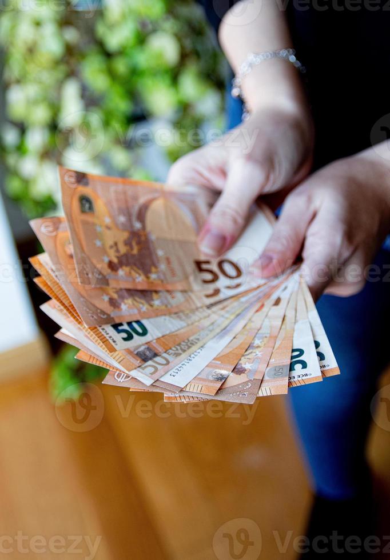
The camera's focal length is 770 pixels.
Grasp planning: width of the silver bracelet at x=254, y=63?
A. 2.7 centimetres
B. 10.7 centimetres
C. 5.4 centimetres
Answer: C
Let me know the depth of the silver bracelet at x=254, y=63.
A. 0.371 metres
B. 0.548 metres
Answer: B
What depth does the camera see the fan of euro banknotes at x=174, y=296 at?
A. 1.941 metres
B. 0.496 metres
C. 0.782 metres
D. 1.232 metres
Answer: B
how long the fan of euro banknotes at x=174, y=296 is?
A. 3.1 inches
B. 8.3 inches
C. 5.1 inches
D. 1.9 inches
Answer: B
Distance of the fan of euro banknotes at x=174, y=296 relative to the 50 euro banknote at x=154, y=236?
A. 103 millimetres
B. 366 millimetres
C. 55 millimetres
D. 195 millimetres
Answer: C
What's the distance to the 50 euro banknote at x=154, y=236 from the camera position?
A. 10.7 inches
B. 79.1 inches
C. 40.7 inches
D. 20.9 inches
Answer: D
